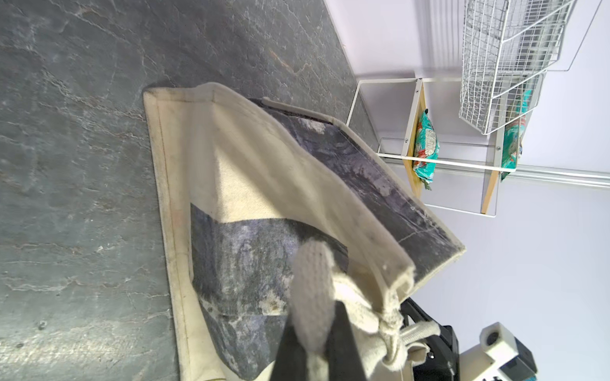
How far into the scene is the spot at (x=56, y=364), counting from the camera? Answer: ~24.5 centimetres
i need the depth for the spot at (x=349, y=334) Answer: ~7.6 centimetres
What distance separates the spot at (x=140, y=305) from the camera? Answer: ~29.7 centimetres
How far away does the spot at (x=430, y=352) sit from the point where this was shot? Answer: ~34.9 centimetres
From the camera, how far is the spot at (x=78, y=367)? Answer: ~25.9 centimetres
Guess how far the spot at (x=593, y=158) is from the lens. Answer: ~68.6 centimetres
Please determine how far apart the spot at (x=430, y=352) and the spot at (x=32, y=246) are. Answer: ~43.1 centimetres
